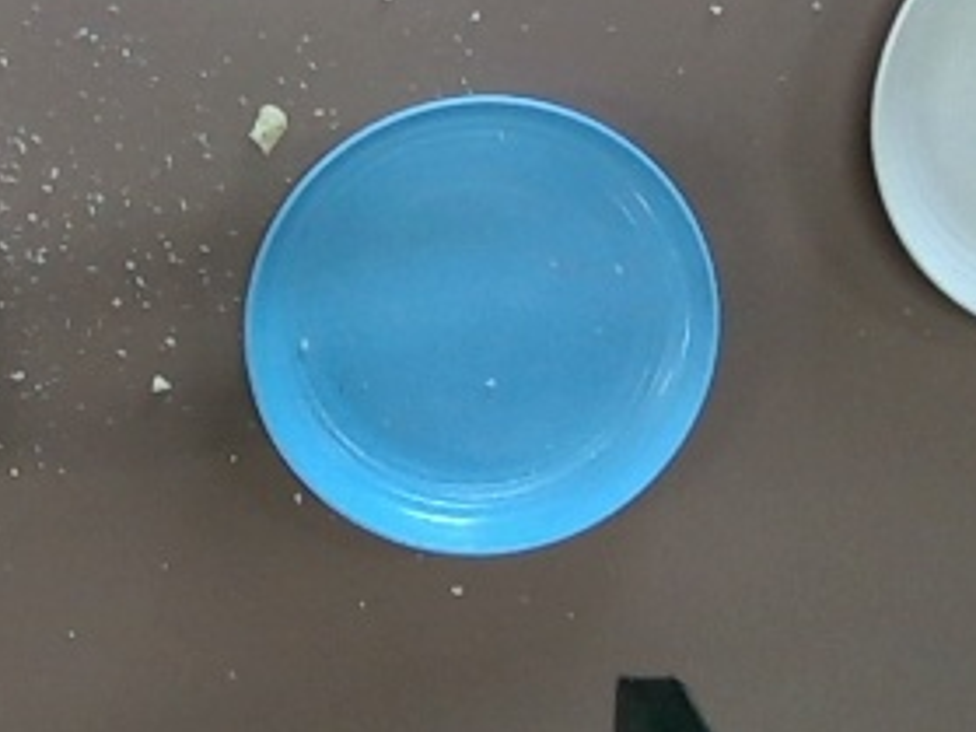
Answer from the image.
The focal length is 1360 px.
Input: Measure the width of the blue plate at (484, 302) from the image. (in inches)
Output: 7.8 inches
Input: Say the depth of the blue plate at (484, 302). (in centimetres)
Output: 58.3 centimetres
